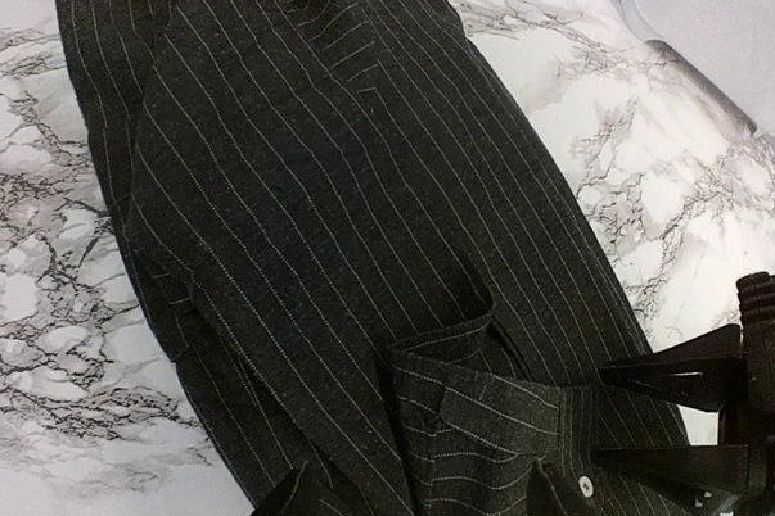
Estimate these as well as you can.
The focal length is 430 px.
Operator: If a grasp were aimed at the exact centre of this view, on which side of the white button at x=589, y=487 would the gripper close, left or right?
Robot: left
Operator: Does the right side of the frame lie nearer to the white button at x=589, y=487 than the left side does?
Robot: yes
